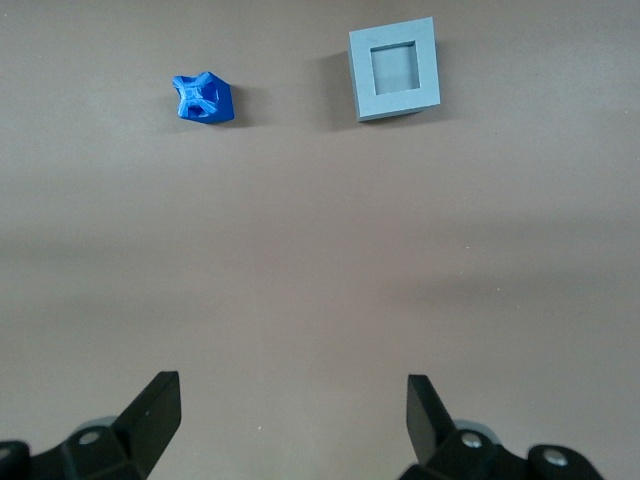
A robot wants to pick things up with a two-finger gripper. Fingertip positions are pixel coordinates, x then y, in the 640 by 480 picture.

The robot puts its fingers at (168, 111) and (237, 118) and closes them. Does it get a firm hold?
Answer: Yes

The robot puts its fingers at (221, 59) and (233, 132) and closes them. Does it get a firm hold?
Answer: No

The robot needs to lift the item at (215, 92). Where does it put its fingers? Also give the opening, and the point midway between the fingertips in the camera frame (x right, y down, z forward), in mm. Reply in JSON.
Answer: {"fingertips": [[194, 61], [206, 136]], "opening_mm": 86, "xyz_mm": [-147, -167, 454]}

